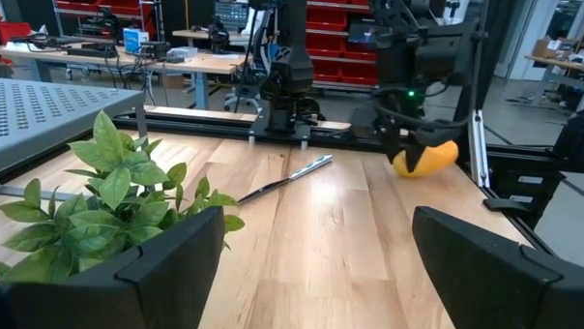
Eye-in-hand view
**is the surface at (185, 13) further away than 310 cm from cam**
Yes.

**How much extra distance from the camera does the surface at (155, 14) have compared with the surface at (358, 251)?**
366.0 cm.

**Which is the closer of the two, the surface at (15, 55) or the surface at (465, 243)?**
The surface at (465, 243).

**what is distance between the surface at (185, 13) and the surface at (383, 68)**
428.1 cm.

